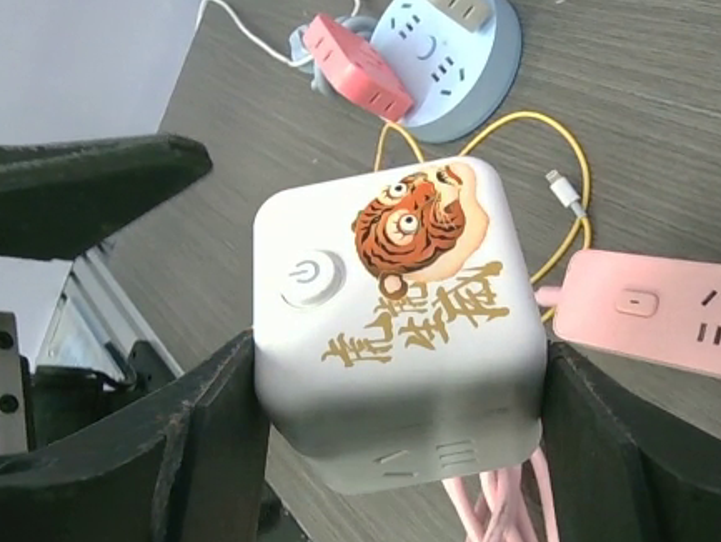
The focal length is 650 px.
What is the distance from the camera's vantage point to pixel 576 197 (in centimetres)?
32.3

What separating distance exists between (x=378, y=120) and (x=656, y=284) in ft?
0.80

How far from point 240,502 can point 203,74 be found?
1.940ft

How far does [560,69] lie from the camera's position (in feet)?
1.16

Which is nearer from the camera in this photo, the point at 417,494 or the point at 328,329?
the point at 328,329

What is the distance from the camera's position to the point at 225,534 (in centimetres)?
11.0

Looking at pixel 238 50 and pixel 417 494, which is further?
pixel 238 50

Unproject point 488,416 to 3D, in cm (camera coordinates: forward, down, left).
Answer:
(12.9, 2.9, -2.6)

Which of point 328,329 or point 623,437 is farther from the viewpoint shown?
point 328,329

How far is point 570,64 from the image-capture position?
0.35 metres

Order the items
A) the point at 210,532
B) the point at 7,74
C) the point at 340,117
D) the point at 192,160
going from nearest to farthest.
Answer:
1. the point at 210,532
2. the point at 192,160
3. the point at 340,117
4. the point at 7,74

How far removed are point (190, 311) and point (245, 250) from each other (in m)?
0.09

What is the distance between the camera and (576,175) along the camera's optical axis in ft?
1.09

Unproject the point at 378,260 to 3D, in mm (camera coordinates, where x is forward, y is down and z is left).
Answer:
(132, -2, -4)

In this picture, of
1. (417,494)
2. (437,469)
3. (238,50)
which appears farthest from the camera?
(238,50)

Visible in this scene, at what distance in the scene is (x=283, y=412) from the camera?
125mm

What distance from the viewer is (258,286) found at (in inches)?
5.43

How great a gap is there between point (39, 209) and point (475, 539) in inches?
8.91

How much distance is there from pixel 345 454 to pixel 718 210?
224 mm

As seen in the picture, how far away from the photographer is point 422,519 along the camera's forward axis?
1.204ft

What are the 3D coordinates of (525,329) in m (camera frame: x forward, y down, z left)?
(0.119, 0.011, -0.031)

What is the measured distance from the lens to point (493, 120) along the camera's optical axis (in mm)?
379
